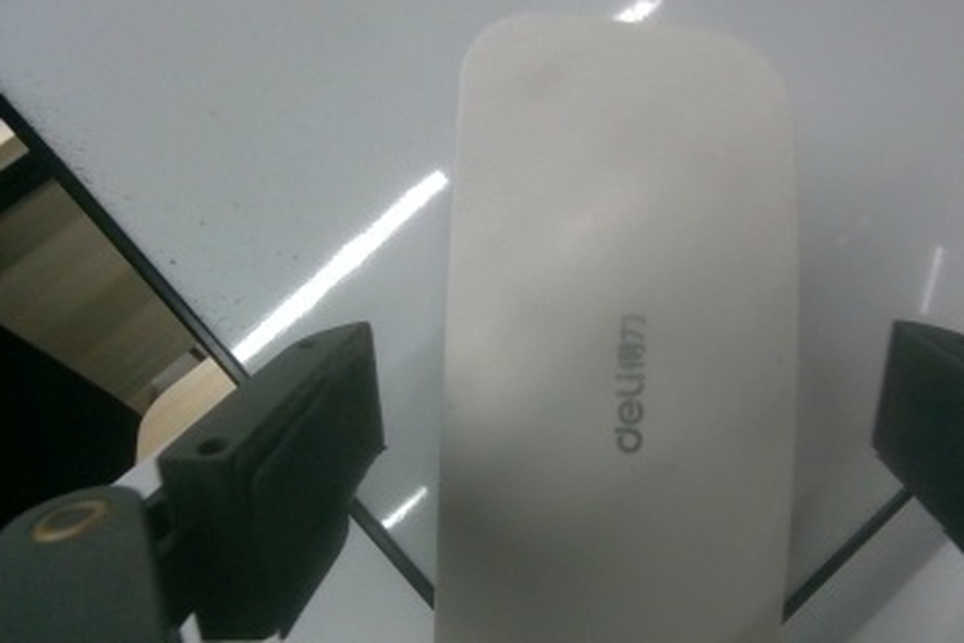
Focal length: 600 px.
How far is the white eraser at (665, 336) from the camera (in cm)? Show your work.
Actual size ≈ 5.6 cm
Endpoints: (449, 328), (795, 341)
Apparent size = √((795 − 449)² + (341 − 328)²) = 346 px
Distance from the camera = focal length × actual size ÷ apparent size = 600 × 5.6 ÷ 346 = 9.7 cm
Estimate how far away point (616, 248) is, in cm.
9.6
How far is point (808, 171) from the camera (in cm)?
13.2
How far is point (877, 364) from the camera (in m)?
0.135
